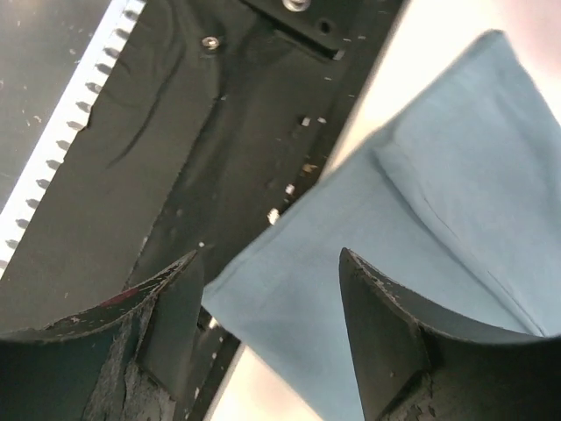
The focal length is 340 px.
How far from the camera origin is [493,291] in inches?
8.87

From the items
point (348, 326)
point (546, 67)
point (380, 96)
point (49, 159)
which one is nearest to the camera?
point (348, 326)

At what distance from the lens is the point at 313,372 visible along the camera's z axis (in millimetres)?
202

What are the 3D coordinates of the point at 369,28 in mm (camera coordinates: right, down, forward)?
(53, -111, 204)

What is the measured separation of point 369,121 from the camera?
0.207 metres

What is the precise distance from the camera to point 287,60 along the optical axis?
0.193m

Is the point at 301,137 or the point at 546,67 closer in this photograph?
the point at 301,137

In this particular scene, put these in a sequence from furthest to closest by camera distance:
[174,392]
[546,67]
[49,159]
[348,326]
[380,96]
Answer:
[546,67] → [380,96] → [49,159] → [348,326] → [174,392]

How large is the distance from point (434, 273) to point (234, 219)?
0.427 ft

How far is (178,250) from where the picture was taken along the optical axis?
185 mm

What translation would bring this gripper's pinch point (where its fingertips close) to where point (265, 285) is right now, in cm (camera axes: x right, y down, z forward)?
(-0.5, 2.1, 4.5)

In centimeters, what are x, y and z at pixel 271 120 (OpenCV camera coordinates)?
(-0.5, -5.2, 19.3)

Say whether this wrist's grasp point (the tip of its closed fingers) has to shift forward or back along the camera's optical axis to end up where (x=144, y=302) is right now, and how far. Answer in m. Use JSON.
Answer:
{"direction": "back", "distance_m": 0.059}

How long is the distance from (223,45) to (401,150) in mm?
120

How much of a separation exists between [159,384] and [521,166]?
0.816 feet

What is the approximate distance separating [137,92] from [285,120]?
80mm

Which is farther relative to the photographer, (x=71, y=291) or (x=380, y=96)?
(x=380, y=96)

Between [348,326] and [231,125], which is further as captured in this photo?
[231,125]

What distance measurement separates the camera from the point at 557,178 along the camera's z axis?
0.233 meters

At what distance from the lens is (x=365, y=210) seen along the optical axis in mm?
206

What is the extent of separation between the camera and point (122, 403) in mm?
71

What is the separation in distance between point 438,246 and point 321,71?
0.130 meters

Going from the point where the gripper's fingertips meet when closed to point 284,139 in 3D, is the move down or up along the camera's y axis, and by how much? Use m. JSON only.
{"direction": "up", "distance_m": 0.062}

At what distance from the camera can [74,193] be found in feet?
0.569

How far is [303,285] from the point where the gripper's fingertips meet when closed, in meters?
0.058

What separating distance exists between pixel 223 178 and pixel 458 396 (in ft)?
0.501

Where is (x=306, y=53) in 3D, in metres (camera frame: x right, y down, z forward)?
(0.015, -0.091, 0.196)
